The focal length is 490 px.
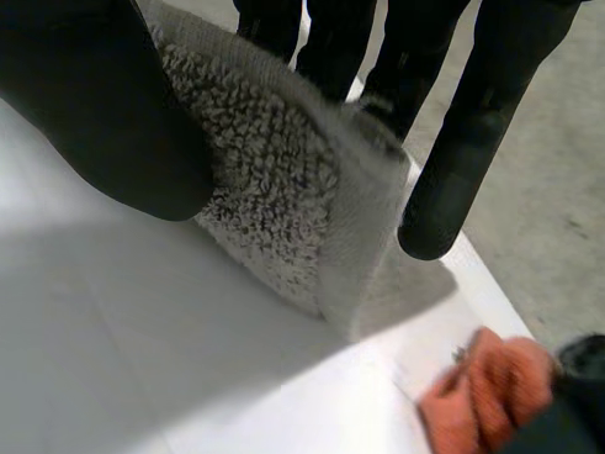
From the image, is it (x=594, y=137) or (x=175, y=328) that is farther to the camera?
(x=594, y=137)

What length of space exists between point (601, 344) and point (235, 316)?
0.29m

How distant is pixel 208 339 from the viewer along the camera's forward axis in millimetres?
186

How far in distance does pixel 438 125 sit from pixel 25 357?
1.927ft

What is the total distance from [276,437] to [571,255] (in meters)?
0.51

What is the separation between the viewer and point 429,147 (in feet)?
2.11

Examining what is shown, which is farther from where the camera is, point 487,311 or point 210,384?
point 487,311

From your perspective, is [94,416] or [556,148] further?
[556,148]

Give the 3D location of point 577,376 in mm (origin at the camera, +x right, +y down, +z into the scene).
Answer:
(147, 80, 263)

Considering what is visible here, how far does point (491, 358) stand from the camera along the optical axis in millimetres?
283

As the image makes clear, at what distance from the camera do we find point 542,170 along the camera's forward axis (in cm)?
58.5

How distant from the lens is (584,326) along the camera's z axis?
58.4 cm

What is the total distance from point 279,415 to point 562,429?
15.0 cm

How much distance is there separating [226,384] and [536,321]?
0.54 m

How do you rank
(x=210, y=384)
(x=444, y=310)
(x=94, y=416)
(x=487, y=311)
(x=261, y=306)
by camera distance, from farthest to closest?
(x=487, y=311) → (x=444, y=310) → (x=261, y=306) → (x=210, y=384) → (x=94, y=416)

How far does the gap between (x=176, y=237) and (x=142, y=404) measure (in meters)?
0.08

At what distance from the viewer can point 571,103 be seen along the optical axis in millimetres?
564

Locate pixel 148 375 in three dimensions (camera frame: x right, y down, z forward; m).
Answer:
(-0.051, 0.049, 0.157)

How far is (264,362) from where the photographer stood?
8.03 inches

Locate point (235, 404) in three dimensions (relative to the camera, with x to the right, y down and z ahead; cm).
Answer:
(-2.5, 6.7, 17.9)

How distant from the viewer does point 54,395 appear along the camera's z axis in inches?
5.17

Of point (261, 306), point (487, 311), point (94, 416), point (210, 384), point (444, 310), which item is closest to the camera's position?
point (94, 416)

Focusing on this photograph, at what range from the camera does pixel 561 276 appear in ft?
1.94
